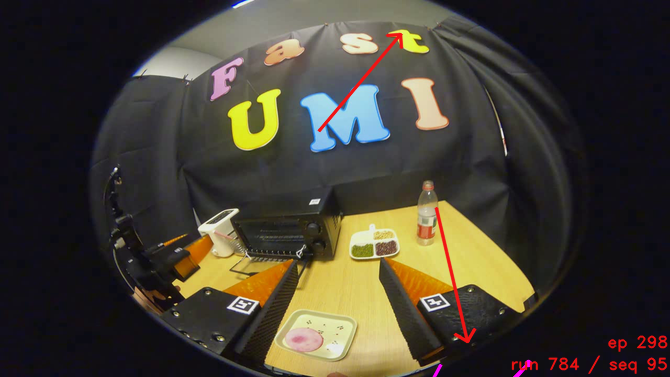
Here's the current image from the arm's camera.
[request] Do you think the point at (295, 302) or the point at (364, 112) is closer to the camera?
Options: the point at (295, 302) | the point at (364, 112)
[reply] the point at (295, 302)
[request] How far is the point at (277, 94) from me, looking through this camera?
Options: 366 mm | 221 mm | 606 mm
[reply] 606 mm
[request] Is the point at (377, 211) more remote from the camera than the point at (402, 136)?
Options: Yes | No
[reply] Yes
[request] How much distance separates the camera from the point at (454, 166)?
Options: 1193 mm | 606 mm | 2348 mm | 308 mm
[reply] 606 mm
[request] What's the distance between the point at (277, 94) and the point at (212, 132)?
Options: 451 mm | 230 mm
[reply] 451 mm
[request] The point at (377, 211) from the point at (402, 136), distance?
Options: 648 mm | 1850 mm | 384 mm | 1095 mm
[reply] 384 mm
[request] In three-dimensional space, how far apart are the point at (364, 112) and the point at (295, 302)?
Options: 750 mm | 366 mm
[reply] 750 mm
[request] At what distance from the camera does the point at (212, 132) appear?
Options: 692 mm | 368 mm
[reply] 692 mm
